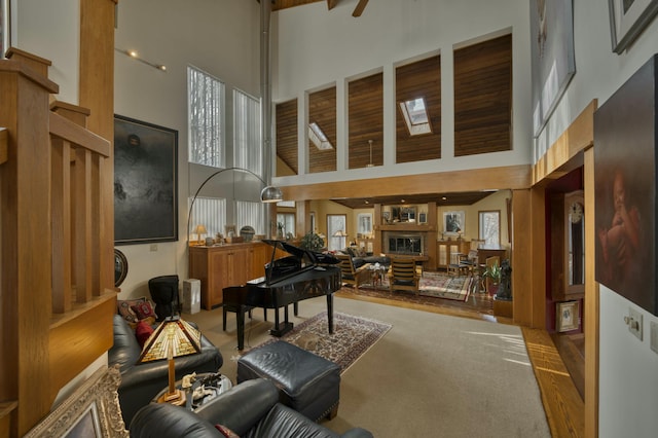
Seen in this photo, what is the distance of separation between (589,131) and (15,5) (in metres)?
3.27

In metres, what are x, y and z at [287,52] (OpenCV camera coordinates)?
(-1.10, -4.37, 7.09)

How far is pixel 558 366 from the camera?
3139mm

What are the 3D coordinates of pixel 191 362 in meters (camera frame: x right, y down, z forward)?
(-1.16, 1.21, 2.27)

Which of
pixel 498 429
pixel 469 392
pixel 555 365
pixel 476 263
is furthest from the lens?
pixel 476 263

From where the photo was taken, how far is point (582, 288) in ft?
13.7

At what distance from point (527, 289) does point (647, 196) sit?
3947 millimetres

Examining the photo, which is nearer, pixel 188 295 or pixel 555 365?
pixel 555 365

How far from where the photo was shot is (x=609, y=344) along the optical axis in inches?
64.0

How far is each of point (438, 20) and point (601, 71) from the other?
4.58 meters

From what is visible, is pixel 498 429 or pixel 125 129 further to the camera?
pixel 125 129

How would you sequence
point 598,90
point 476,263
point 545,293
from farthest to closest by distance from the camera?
1. point 476,263
2. point 545,293
3. point 598,90

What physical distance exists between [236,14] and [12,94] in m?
7.66

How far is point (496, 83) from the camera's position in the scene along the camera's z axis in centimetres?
575

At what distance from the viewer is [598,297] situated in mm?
1779

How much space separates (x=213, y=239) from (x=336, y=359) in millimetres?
3805

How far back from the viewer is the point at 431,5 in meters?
5.18

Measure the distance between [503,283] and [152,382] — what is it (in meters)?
5.14

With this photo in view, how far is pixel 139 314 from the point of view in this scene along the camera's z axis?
12.3 ft

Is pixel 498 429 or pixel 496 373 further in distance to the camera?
pixel 496 373

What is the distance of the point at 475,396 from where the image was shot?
2.59 meters

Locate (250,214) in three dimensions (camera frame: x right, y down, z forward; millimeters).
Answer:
(-2020, -119, 6918)

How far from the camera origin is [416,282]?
252 inches
